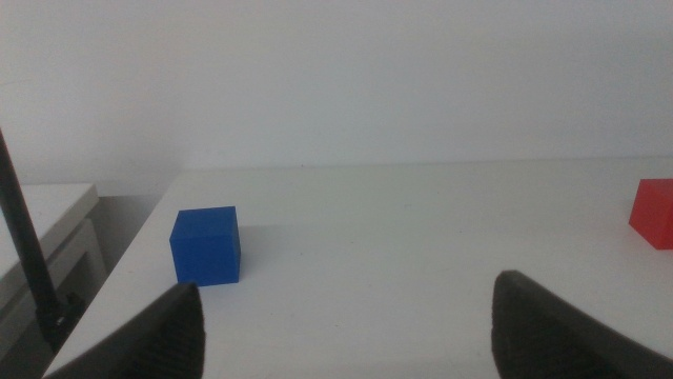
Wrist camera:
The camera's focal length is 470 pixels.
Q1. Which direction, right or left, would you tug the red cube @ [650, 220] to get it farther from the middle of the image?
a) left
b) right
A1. b) right

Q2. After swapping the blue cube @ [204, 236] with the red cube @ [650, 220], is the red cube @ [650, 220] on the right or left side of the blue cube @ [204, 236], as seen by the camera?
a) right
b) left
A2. b) left

